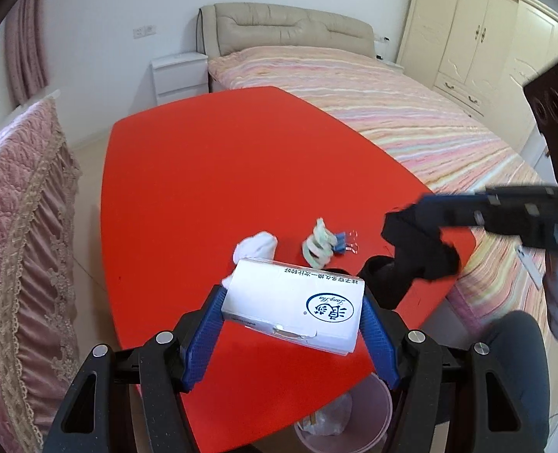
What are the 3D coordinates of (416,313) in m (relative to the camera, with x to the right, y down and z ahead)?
(0.156, 0.099, 0.225)

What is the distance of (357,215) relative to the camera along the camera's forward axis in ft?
1.049

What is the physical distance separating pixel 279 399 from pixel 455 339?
0.490 metres

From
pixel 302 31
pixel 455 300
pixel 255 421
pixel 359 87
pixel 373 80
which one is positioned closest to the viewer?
pixel 255 421

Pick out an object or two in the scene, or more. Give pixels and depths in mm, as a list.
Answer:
- striped bed (404, 116): 795 mm
- pink bin (346, 422): 443 mm
- pale green wad (319, 244): 250 mm
- blue binder clip (342, 242): 275 mm
- blue logo (330, 307): 100 mm
- red table (230, 171): 363 mm

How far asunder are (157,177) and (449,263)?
39.1 centimetres

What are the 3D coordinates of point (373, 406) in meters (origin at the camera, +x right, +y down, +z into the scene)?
(0.211, 0.410, 0.396)

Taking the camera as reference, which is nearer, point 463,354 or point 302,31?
point 463,354

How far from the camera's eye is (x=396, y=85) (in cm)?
123.8

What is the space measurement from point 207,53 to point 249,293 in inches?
66.72

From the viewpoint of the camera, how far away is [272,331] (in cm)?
10.0

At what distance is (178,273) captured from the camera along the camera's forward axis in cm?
24.2

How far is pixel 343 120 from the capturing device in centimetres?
67.3

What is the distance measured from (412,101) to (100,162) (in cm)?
186.4

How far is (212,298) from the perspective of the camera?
101mm

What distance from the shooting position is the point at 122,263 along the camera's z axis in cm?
24.1

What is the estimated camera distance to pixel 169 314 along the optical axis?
8.29 inches

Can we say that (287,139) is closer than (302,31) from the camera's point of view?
Yes
